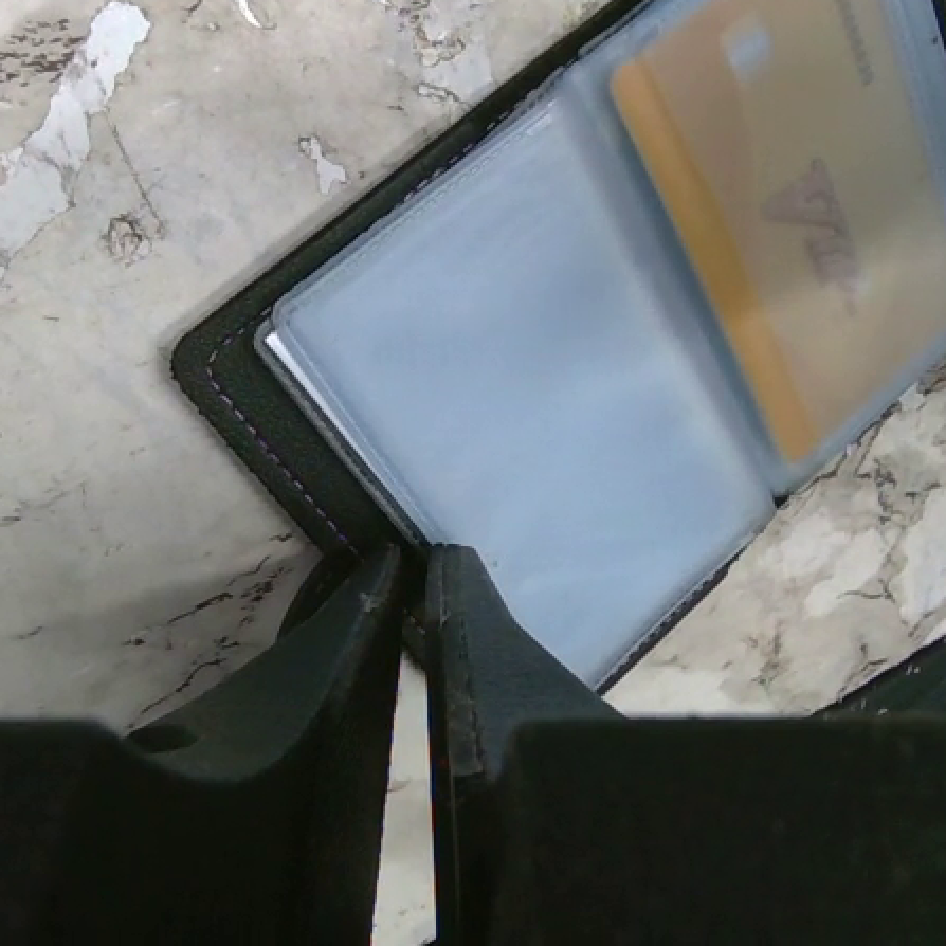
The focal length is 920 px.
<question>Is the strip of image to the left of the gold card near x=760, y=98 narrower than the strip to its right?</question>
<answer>no</answer>
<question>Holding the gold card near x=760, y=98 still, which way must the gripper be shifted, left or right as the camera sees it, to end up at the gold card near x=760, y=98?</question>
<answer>right</answer>
